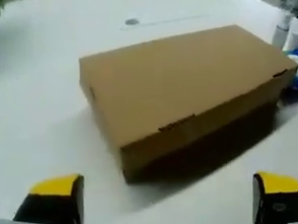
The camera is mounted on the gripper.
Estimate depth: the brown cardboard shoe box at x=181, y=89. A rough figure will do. around 232 millimeters
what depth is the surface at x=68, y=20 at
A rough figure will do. around 579 millimeters
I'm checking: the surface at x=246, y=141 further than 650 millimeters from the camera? no
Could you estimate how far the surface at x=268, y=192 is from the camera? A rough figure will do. around 86 millimeters
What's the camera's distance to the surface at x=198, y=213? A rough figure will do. around 223 millimeters
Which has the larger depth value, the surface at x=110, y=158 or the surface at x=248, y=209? the surface at x=110, y=158
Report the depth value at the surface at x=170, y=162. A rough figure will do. around 271 millimeters
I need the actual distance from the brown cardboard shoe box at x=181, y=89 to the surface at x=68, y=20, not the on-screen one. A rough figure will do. around 514 millimeters
